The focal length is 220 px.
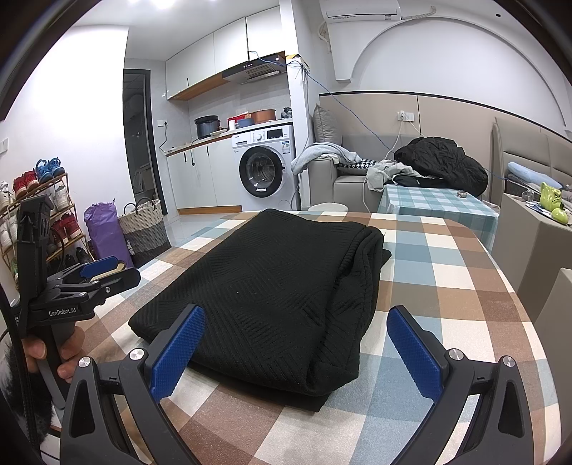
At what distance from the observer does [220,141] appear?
2199mm

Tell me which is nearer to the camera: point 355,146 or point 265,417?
point 265,417

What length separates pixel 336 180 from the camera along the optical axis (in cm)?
167.3

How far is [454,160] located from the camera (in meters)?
1.318

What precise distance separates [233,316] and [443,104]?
9.110ft

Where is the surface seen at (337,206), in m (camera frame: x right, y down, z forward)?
(0.318, -0.284, 1.576)

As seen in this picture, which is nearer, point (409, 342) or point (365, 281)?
point (409, 342)

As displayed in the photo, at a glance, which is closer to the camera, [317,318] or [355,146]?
[317,318]

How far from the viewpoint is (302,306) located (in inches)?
8.54

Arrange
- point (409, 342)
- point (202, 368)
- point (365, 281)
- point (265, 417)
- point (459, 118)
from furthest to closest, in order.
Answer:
point (459, 118), point (365, 281), point (202, 368), point (265, 417), point (409, 342)

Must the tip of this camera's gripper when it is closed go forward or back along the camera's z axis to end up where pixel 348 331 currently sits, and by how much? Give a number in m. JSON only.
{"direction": "forward", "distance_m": 0.053}

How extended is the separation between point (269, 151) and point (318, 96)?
86.5 cm

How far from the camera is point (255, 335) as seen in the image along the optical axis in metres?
0.175

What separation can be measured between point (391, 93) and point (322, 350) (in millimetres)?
2599

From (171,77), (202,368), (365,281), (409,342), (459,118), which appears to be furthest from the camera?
(171,77)

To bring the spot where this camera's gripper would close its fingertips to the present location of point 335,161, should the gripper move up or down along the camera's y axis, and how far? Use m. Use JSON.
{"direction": "up", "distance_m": 0.701}

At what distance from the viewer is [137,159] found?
2.529 metres

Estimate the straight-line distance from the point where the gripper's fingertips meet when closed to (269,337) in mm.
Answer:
64

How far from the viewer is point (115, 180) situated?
1.437 meters

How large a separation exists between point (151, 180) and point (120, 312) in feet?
10.640

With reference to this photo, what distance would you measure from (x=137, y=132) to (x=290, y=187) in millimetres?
2590

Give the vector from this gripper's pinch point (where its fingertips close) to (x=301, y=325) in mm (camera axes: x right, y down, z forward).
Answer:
(6, 36, 61)

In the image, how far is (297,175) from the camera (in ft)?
6.380

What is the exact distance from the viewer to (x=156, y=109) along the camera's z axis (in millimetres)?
2205

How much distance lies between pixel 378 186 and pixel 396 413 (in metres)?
1.550

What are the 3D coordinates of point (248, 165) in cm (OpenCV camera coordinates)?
(-45.8, -79.8, 207.0)

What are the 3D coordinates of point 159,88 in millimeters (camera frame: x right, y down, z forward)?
(-1950, -2275, 2099)
